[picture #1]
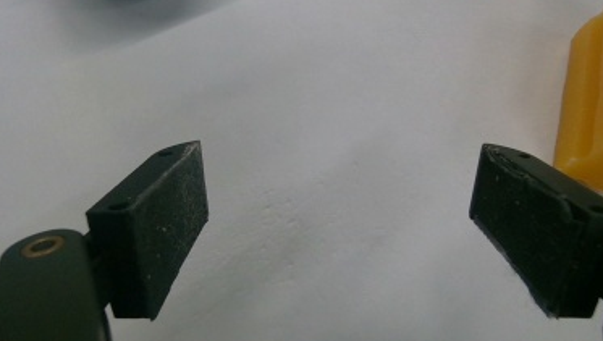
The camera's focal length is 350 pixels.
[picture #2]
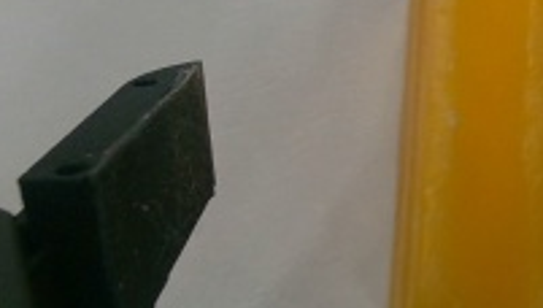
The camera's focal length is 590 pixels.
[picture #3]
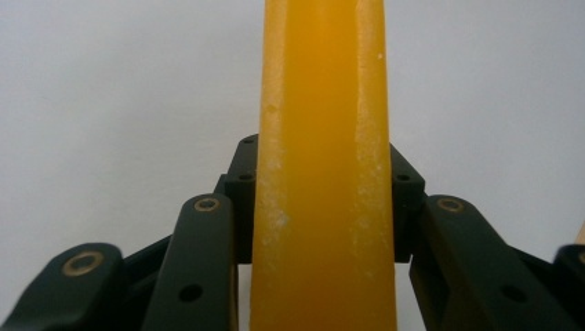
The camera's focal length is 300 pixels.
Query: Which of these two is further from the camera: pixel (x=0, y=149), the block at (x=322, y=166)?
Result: That would be pixel (x=0, y=149).
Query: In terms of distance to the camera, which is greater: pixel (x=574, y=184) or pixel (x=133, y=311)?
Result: Pixel (x=574, y=184) is the farther one.
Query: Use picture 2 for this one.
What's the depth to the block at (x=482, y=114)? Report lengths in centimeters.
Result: It's about 11.9 centimetres away.
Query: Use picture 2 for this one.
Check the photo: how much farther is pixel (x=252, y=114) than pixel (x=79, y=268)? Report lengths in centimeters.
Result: It's 11.3 centimetres deeper.
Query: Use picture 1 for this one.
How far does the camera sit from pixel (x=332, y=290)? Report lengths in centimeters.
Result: It's 14.3 centimetres away.
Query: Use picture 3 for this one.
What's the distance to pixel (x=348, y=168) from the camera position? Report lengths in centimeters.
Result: About 7.4 centimetres.
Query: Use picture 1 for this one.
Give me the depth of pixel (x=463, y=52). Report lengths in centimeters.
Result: About 20.3 centimetres.
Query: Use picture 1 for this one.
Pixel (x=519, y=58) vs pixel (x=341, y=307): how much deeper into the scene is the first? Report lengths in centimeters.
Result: By about 6.4 centimetres.
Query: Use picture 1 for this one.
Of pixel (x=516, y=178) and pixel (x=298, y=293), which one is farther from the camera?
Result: It's pixel (x=298, y=293).
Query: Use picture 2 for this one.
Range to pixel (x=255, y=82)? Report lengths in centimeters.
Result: It's about 19.4 centimetres away.
